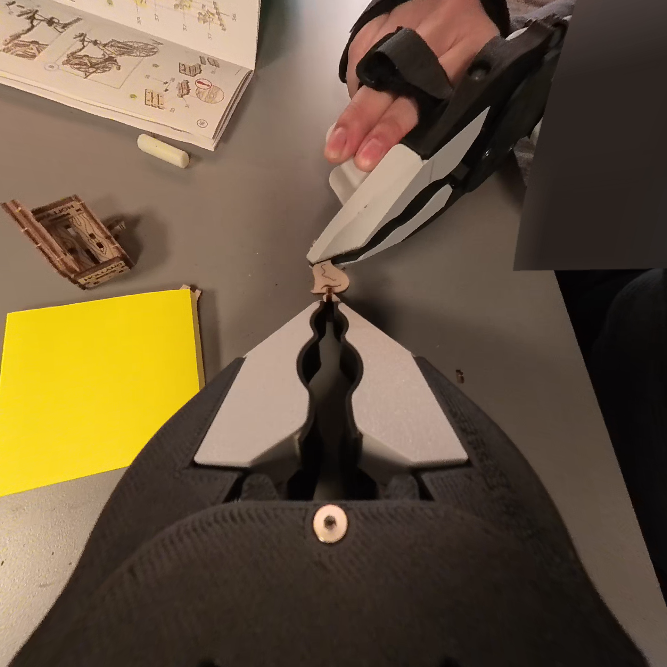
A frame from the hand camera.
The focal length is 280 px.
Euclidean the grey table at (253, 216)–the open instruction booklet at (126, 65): 13.5 cm
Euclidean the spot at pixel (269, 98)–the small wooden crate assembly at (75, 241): 16.9 cm
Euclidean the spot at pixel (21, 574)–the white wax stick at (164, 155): 20.9 cm
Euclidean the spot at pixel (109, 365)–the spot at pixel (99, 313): 2.6 cm
